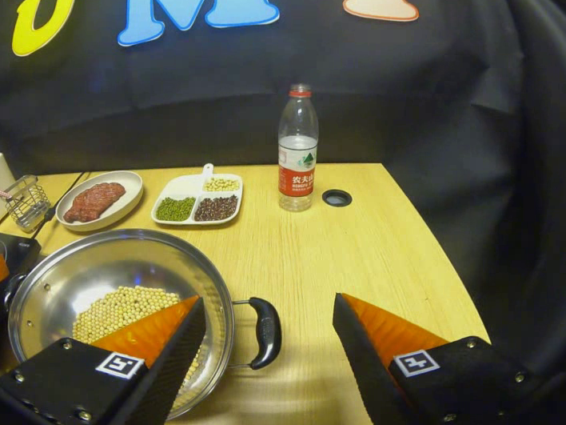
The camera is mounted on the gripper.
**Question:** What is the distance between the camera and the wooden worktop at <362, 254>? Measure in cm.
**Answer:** 34.8 cm

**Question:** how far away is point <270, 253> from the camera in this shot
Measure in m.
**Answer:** 0.358 m

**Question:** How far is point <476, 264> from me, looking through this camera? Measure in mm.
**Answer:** 545 mm

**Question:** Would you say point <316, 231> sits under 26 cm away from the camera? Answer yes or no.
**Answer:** No

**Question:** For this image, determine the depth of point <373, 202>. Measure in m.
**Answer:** 0.451 m

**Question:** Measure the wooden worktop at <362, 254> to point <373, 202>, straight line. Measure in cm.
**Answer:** 14.6 cm

